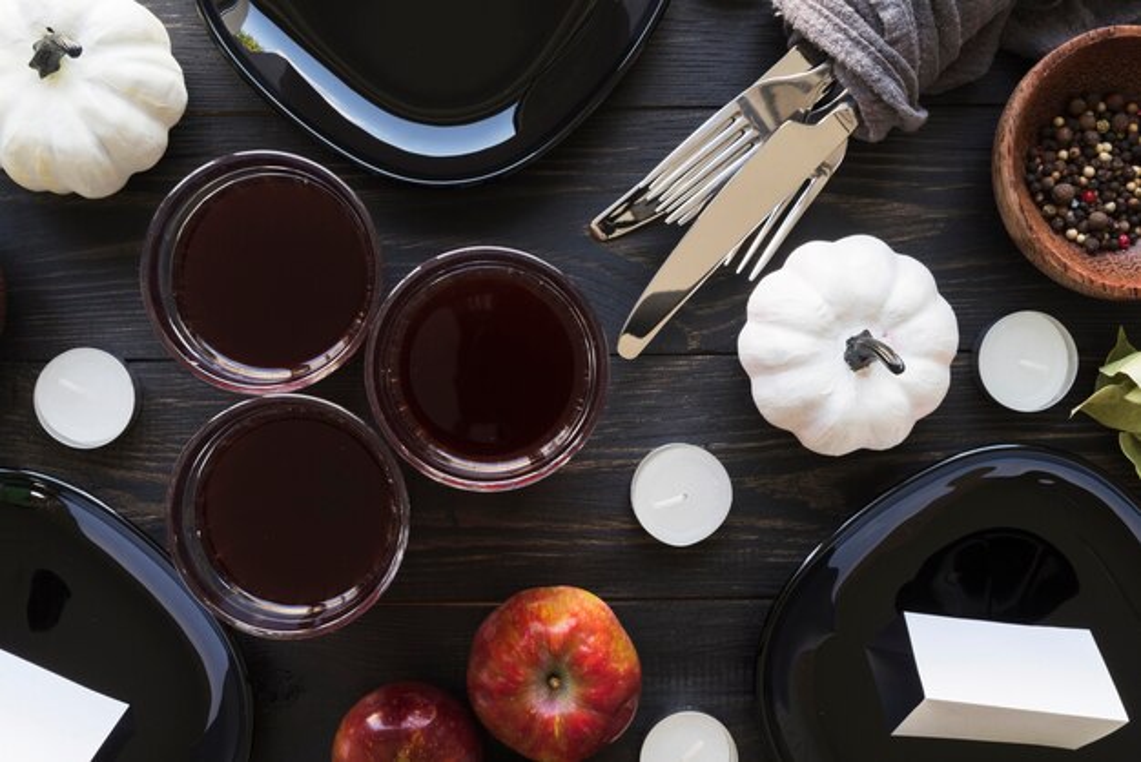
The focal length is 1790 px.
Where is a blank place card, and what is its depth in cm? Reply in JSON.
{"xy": [996, 682], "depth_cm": 65.3}
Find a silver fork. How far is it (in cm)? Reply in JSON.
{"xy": [717, 148], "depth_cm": 66.4}
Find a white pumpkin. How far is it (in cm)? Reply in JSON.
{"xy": [848, 345], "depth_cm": 64.1}
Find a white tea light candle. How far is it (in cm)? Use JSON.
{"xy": [680, 494], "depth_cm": 67.3}
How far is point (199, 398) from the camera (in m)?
0.675
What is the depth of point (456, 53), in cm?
67.2
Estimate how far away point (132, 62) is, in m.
0.643
